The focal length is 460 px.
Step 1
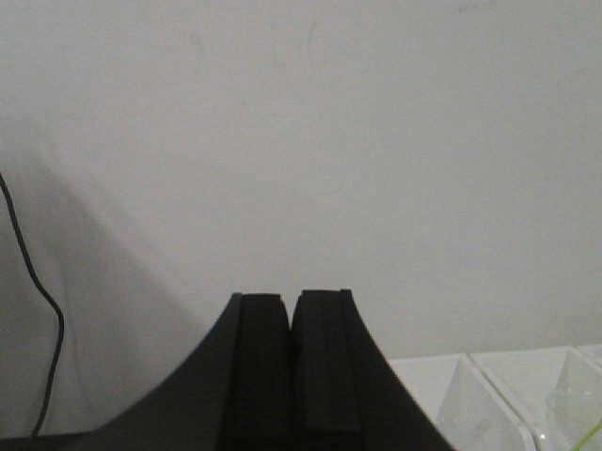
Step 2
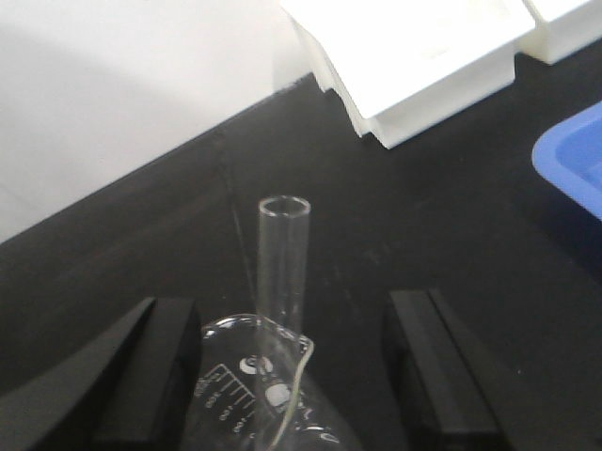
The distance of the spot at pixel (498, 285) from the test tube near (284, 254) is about 18 centimeters.
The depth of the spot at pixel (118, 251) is 52 centimeters.
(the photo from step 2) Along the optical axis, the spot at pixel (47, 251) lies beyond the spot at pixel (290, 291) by 44 centimeters.
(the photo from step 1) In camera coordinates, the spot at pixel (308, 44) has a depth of 68 centimeters.
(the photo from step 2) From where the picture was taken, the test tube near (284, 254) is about 16 centimeters away.
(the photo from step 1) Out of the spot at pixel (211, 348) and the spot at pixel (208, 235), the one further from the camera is the spot at pixel (208, 235).
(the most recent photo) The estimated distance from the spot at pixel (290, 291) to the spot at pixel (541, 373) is 15 centimeters.
